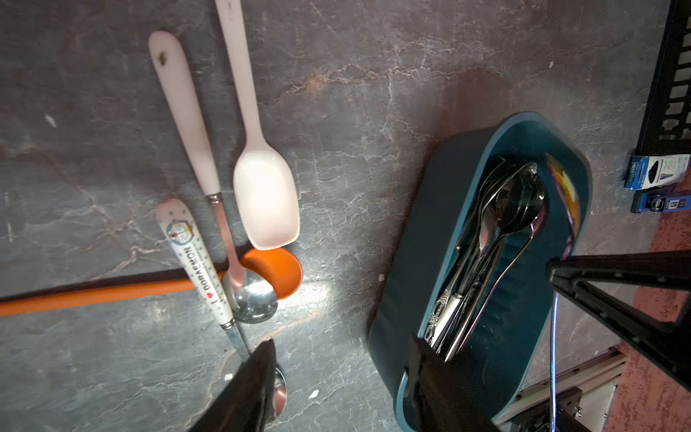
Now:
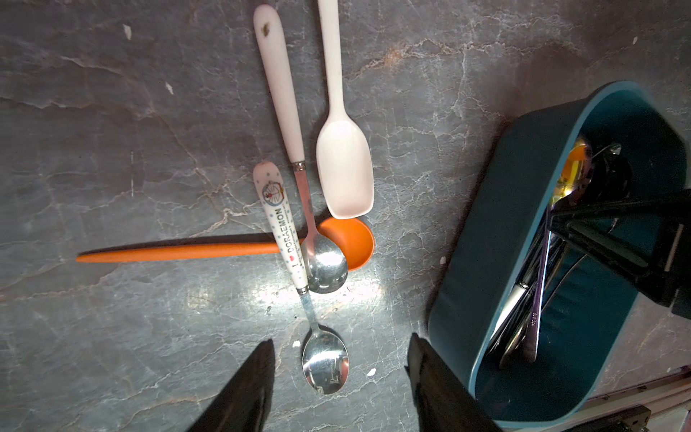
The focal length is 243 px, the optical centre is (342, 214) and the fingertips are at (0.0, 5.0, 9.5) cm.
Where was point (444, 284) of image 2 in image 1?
[382, 301]
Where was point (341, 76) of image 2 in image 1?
[256, 104]
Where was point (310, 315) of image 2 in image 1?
[239, 348]
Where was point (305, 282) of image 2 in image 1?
[229, 317]
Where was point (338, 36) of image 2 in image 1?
[248, 63]
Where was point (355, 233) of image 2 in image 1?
[281, 262]
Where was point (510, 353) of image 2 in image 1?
[451, 359]
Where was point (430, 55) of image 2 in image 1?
[354, 80]
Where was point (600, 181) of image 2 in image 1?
[519, 198]
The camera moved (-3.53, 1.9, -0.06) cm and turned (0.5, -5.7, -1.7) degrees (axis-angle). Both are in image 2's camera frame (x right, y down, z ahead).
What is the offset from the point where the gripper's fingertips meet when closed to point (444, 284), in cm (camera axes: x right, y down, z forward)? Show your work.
Match in image 1: (382, 301)
Lens distortion: small
Corrected for the turn = (382, 301) rotated by (-0.5, 5.7, 1.7) degrees = (405, 307)
Shift in x = 405 - 444 = -39 px
Pixels from centre = 405 - 342 = 63 px
Depth = (focal length × move right - pixels from centre × move ahead) / shift = (243 × (-3.53) - 63 × (-0.06)) / (-39) = (-857.79 - (-3.78)) / (-39) = -854.01 / (-39) = 21.9 cm
Right of the camera ≈ 9.2 cm
Down from the camera ≈ 5.9 cm
From the fingertips = (right, down, depth) - fingertips = (9.2, 5.9, 21.9) - (0.0, 5.0, 9.5) = (9.2, 0.9, 12.4) cm
Between the fingers? no
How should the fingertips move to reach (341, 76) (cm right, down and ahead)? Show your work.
Match in image 1: (256, 104)
Lens distortion: small
Corrected for the turn = (256, 104) rotated by (-0.5, 5.7, 1.7) degrees = (286, 108)
Shift in x = 286 - 341 = -55 px
Pixels from centre = 286 - 342 = -56 px
Depth = (focal length × move right - pixels from centre × move ahead) / shift = (243 × (-3.53) - (-56) × (-0.06)) / (-55) = (-857.79 - 3.36) / (-55) = -861.15 / (-55) = 15.7 cm
Right of the camera ≈ -0.1 cm
Down from the camera ≈ -8.3 cm
From the fingertips = (right, down, depth) - fingertips = (-0.1, -8.3, 15.7) - (0.0, 5.0, 9.5) = (-0.1, -13.3, 6.2) cm
Between the fingers? no
